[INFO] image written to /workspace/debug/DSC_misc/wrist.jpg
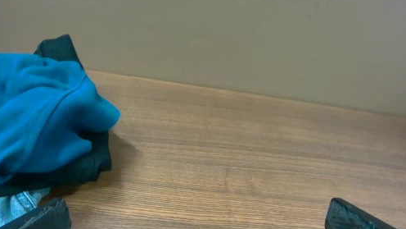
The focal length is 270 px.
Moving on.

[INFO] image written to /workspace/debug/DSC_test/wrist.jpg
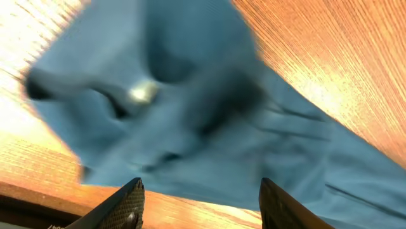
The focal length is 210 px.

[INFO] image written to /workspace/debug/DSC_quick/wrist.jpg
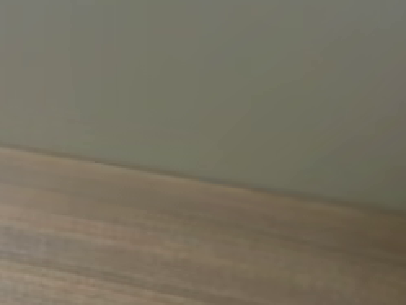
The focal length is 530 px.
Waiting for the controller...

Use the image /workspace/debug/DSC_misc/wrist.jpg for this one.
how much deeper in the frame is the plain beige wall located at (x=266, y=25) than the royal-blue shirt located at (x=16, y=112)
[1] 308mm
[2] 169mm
1
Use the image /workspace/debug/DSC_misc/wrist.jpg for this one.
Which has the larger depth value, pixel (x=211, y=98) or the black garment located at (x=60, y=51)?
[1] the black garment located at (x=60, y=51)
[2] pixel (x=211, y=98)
2
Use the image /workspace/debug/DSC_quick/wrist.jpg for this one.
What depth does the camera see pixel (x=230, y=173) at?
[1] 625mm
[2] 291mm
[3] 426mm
1
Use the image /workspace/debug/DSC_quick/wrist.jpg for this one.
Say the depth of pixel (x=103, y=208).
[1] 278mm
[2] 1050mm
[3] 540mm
3
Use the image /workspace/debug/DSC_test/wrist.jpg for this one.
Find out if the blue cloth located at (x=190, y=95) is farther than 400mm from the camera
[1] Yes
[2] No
2
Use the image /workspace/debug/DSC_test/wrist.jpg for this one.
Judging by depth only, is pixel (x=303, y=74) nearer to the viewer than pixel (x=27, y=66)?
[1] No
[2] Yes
1
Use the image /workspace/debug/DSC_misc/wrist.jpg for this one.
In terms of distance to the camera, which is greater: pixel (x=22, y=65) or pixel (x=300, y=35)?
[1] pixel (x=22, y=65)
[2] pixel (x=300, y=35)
2
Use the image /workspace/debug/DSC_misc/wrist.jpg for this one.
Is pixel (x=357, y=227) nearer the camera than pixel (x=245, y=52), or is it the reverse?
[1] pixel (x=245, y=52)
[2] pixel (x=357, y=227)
2
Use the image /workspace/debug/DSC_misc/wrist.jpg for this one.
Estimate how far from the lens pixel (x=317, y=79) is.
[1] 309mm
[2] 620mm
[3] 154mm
2
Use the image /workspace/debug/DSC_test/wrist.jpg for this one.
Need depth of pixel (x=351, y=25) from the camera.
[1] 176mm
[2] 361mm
1
